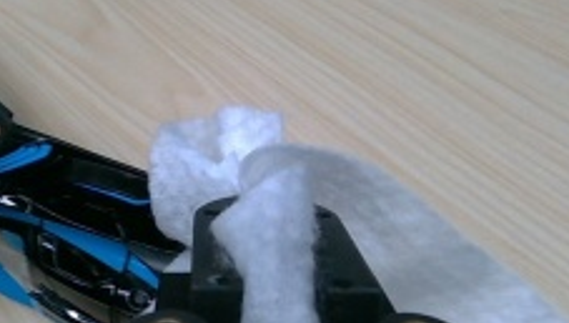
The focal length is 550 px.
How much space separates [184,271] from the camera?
8.9 cm

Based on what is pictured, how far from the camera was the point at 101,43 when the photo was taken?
0.889ft

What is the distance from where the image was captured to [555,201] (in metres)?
0.225

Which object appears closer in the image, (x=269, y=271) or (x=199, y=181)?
(x=269, y=271)

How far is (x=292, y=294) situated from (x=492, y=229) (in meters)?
0.154

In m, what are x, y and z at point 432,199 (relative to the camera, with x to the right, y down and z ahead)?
(0.056, 0.015, 0.220)

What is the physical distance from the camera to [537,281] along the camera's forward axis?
0.655 ft

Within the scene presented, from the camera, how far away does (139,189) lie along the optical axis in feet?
0.430

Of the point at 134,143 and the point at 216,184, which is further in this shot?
the point at 134,143

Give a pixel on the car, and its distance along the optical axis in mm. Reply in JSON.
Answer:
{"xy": [53, 204], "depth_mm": 135}

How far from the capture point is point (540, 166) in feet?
0.778

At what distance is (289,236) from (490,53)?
0.230 m

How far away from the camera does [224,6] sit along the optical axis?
0.984 feet

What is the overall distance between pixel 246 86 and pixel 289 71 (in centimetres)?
2.3

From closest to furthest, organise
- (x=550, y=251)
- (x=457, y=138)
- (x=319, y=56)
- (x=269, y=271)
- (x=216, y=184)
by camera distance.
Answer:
(x=269, y=271) < (x=216, y=184) < (x=550, y=251) < (x=457, y=138) < (x=319, y=56)

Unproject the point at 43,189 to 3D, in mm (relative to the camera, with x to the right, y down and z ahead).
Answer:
(-63, 7, 135)

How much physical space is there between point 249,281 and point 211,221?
0.69 inches

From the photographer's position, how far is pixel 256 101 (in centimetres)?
25.1

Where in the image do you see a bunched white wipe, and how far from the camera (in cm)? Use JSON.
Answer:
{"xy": [279, 316], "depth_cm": 7.6}
